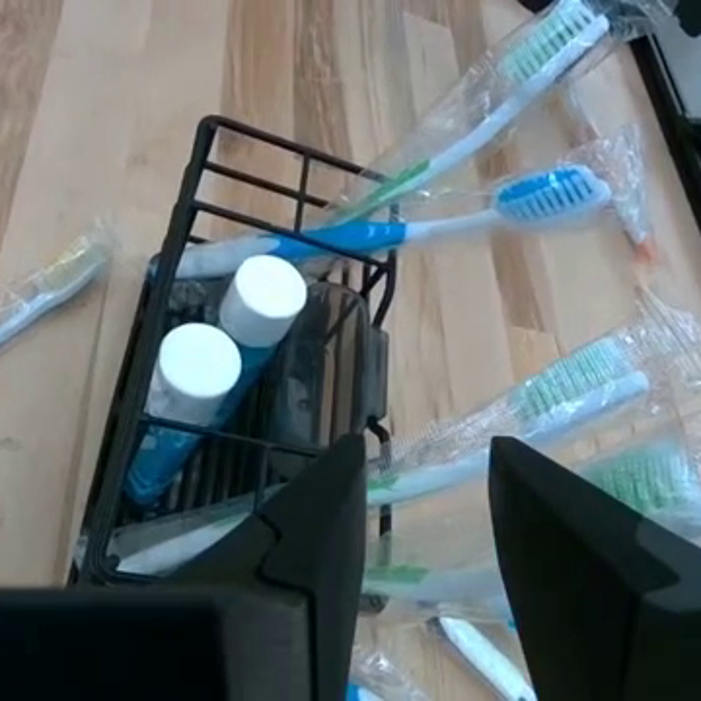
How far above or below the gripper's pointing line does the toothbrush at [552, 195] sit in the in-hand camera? On the wrist cam picture, the toothbrush at [552, 195] is away from where the fingers aim, vertically, by 35 mm up.
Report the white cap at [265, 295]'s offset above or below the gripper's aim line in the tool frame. Measured in the wrist cam image, the white cap at [265, 295]'s vertical distance from the end effector's aim line is 6 mm up.
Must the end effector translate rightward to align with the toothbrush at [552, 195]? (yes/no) yes
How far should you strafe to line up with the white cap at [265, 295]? The arm's lateral step to align the jaws with the white cap at [265, 295] is 41 mm to the left.
